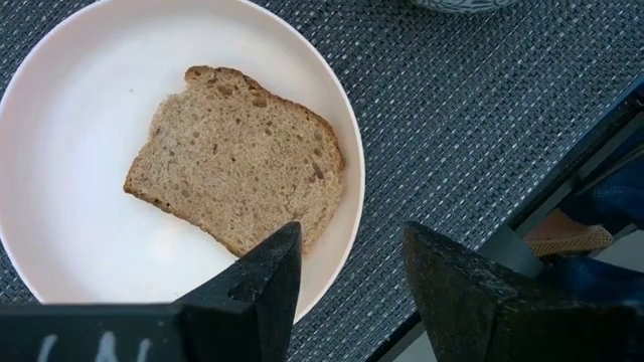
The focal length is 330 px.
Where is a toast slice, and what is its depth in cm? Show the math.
Position in the image: (236, 155)
Opposite edges: (155, 114), (332, 216)
Span in pixels = √((332 - 155)² + (216 - 114)²) = 204 px
Actual span ≈ 11.0 cm
Depth = focal length × actual span / span in pixels = 330 × 11.0 / 204 = 17.8 cm
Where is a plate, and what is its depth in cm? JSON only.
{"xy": [60, 121], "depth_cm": 16.9}
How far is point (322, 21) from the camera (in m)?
0.186
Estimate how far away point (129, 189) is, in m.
0.176
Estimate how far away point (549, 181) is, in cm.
19.3
